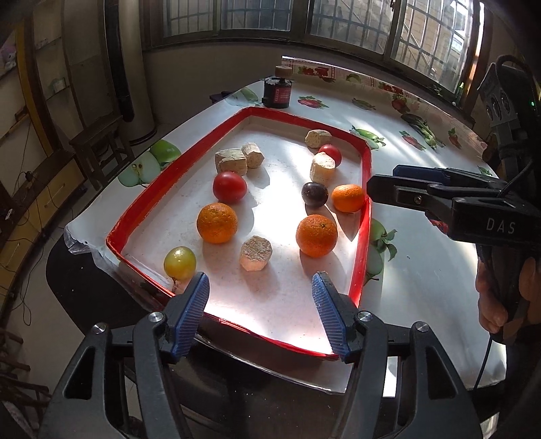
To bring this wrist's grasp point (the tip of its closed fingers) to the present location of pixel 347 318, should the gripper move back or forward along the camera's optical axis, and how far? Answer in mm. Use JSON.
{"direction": "back", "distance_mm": 57}

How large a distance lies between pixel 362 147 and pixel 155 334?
33.2 centimetres

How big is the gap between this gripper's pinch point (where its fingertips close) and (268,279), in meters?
0.04

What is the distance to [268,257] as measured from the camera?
0.16 m

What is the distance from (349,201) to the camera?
0.20 m

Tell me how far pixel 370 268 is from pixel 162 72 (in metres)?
2.10

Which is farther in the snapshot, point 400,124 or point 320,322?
point 400,124

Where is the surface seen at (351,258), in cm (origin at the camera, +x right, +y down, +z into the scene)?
(8.7, 3.5, 18.2)

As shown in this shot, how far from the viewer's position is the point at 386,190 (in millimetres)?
116

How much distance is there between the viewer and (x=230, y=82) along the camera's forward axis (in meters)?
1.36

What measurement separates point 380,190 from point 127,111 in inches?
78.29

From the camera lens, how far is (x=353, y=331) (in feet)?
0.22

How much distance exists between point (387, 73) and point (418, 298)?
4.645 feet

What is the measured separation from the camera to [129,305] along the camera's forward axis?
5.38 inches

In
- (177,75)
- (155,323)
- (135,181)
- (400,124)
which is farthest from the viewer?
(177,75)

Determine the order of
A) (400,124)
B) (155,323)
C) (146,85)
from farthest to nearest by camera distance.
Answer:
(146,85) > (400,124) > (155,323)

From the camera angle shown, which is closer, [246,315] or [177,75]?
[246,315]

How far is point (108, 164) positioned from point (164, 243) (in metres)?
1.78

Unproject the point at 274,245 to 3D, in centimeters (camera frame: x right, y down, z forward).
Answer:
(1.3, 2.1, 18.6)

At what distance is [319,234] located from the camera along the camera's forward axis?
161 millimetres

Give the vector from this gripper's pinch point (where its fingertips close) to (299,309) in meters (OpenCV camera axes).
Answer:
(0.031, 0.034, 0.021)

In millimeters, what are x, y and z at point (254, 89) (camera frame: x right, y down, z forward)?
(-12, -304, 410)

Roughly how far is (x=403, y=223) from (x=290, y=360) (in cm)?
20.9

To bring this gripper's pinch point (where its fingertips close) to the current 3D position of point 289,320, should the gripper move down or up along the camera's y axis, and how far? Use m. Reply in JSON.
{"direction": "down", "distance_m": 0.041}

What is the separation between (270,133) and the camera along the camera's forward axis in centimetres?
31.1

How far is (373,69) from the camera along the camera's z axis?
912 mm
